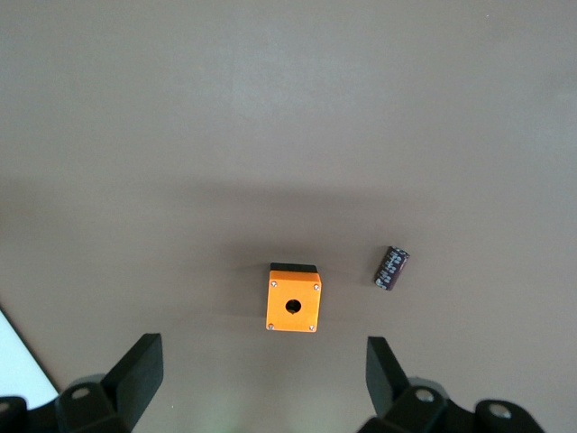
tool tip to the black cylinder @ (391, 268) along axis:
35 cm
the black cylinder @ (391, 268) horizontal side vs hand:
right
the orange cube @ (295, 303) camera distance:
51 cm
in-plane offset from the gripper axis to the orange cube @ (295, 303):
right: 2 cm, down: 10 cm
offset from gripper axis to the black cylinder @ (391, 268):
right: 16 cm, down: 6 cm
